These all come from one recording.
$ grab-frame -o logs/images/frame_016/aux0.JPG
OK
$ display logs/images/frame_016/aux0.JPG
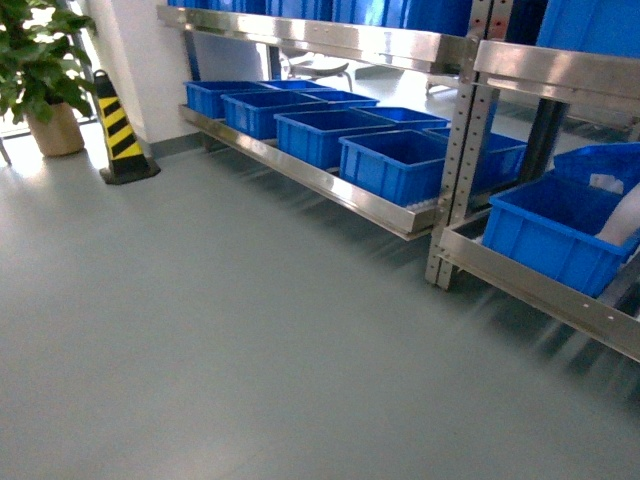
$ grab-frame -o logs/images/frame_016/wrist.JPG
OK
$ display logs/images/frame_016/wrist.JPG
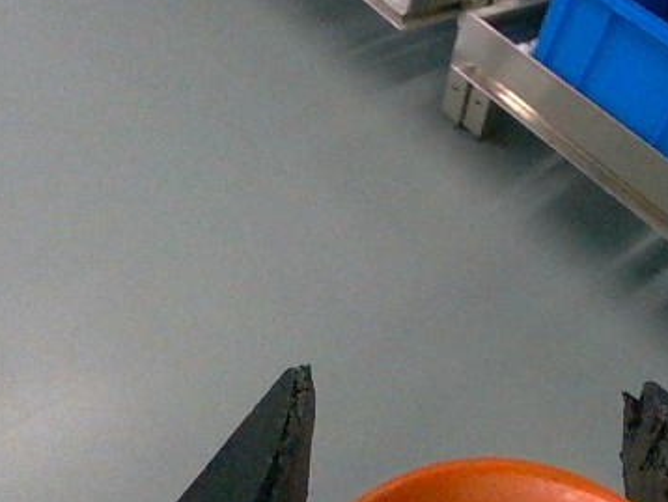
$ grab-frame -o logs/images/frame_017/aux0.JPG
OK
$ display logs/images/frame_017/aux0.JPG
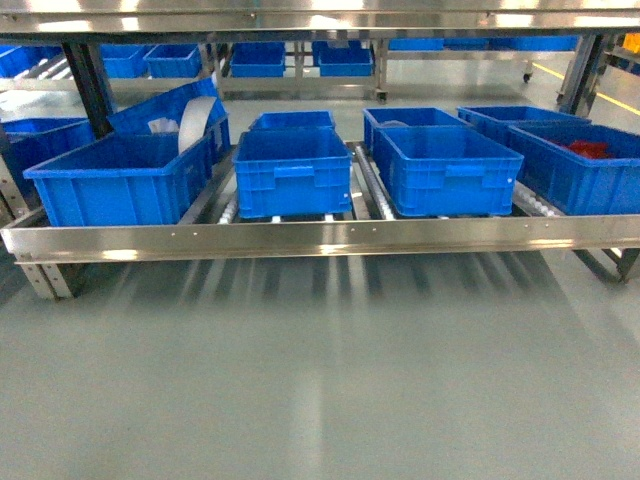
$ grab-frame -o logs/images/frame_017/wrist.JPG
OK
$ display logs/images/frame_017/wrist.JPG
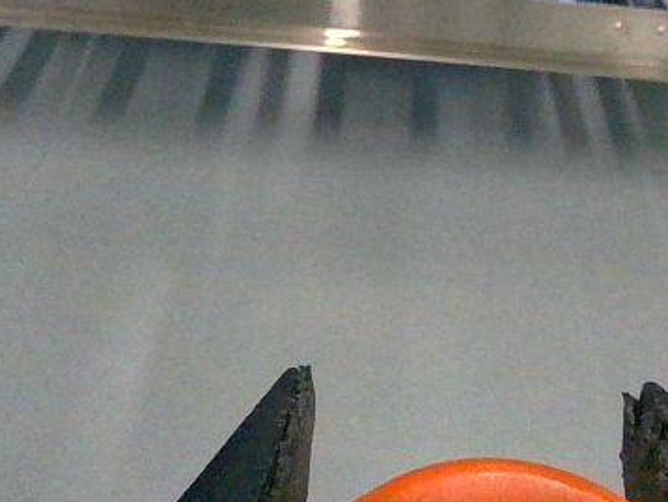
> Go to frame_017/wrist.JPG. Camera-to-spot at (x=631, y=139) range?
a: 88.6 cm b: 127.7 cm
b
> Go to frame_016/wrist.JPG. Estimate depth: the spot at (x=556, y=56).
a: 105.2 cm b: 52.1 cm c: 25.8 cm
a
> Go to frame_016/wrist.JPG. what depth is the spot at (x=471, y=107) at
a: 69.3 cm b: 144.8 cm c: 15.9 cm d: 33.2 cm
b
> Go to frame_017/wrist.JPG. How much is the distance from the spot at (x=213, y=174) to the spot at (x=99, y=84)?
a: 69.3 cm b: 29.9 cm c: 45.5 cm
b
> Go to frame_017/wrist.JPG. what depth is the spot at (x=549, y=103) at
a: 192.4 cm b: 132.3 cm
b
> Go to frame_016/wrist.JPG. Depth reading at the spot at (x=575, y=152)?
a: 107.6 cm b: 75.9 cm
a
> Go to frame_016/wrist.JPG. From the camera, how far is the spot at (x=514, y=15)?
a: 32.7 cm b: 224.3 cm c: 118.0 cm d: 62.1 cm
c
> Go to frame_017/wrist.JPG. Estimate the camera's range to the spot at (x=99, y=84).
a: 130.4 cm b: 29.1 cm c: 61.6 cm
a
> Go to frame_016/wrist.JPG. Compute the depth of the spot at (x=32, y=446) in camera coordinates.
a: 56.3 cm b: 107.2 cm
b
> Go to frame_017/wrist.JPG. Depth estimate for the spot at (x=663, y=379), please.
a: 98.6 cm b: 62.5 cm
a
